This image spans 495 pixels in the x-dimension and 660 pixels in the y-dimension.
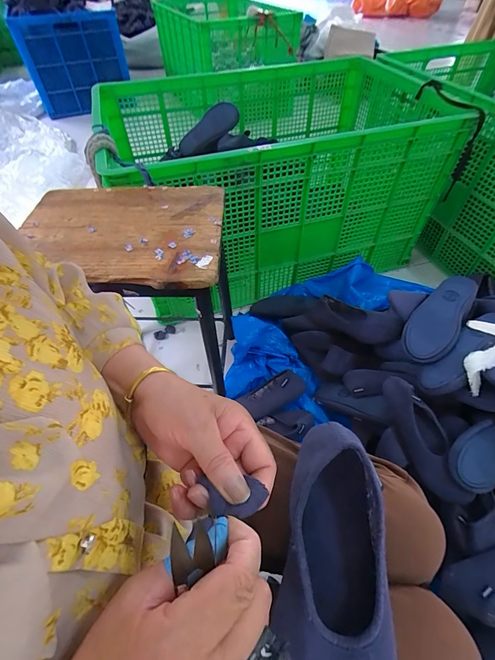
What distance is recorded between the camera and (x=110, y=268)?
53.1 centimetres

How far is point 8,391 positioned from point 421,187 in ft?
3.972

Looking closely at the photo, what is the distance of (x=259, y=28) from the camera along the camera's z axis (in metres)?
2.001

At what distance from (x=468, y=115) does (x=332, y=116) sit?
685mm

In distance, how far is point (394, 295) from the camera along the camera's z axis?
772 mm

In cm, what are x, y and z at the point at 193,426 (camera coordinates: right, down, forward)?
(-3.8, 6.8, 22.4)

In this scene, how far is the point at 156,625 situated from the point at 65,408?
12.1 centimetres

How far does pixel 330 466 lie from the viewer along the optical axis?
12.97 inches

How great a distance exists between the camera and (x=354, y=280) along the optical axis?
1096 mm

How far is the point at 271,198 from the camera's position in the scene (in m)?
0.888

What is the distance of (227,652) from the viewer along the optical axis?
0.150 metres

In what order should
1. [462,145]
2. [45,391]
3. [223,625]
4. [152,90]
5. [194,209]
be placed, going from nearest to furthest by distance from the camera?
[223,625]
[45,391]
[194,209]
[462,145]
[152,90]

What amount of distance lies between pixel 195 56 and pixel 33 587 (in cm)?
266.4

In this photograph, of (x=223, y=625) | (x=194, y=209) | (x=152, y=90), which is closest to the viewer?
(x=223, y=625)

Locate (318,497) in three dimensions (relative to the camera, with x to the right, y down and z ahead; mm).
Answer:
(71, 168, 319)

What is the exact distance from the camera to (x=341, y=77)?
1318mm

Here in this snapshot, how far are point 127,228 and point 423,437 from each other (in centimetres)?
71.9

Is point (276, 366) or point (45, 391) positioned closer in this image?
point (45, 391)

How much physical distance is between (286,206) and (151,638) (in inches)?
36.91

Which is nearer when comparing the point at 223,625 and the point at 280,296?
the point at 223,625

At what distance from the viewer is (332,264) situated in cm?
116.9

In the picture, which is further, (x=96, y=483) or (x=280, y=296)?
(x=280, y=296)

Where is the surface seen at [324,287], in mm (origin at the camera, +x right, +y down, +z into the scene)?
(275, -152, 1131)
